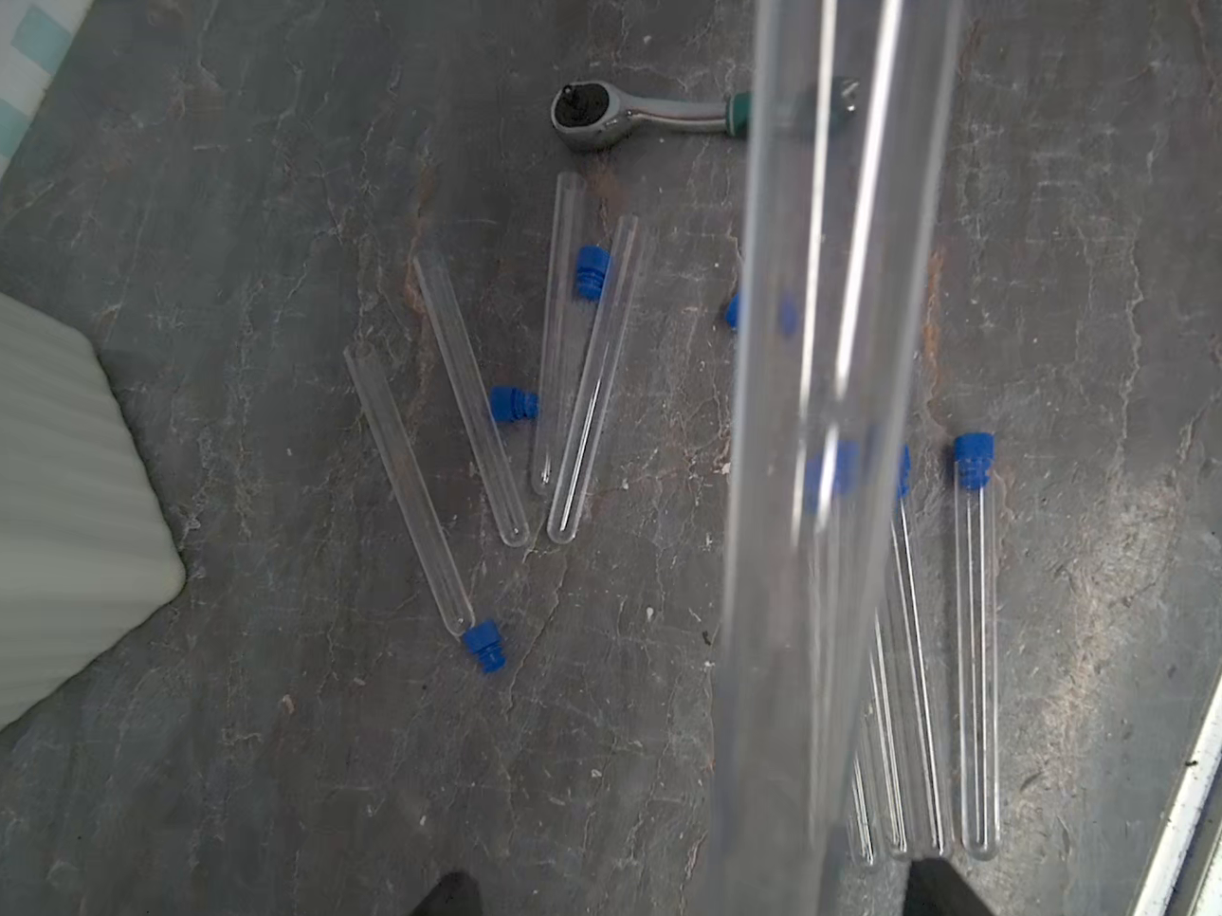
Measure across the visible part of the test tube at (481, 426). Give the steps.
Actual size ~ 15.9 cm
Edge pixels: (423, 249), (520, 545)
Size in the image = sqrt((520 - 423)**2 + (545 - 249)**2) = 311 px
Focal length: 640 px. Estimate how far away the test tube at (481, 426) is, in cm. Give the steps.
Distance = focal length * actual size / size in the image = 640 * 15.9 / 311 = 32.7 cm
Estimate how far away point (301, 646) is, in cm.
31.6
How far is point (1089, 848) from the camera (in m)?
0.249
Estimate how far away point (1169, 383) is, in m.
0.266
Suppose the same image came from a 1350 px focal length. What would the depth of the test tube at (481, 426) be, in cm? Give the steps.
Distance = focal length * actual size / size in the image = 1350 * 15.9 / 311 = 69.0 cm
